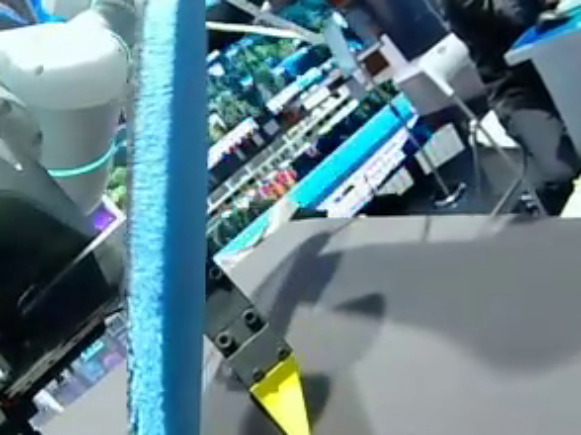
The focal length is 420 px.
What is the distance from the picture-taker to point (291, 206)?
1.88 meters

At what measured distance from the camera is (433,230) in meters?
0.43

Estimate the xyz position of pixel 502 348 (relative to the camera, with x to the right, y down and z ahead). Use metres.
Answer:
(0.139, 0.071, 0.230)

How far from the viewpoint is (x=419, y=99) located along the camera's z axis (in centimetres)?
412.9

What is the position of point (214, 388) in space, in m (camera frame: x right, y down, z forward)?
(-0.079, 0.188, 0.430)

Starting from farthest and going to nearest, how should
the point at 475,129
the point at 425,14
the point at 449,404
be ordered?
the point at 425,14 → the point at 475,129 → the point at 449,404

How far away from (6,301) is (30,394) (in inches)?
2.37

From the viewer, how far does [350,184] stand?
2.51m

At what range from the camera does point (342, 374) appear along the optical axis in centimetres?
31.5

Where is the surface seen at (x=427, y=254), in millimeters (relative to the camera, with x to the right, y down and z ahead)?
(137, 30, 397)

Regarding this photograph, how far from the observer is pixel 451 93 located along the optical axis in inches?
53.87

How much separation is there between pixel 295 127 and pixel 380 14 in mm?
3406

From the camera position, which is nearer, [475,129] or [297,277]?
[297,277]

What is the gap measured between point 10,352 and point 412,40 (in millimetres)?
5490

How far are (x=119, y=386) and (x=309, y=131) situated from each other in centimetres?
206.8

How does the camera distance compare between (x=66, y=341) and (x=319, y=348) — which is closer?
(x=66, y=341)

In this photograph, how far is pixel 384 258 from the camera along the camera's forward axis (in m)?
0.45

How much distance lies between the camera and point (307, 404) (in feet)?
1.01

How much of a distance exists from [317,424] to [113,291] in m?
0.20

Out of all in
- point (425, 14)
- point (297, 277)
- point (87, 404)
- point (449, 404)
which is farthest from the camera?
point (425, 14)

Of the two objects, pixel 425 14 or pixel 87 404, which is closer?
pixel 87 404

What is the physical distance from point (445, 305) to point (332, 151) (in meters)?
2.27

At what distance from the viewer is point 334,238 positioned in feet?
2.02
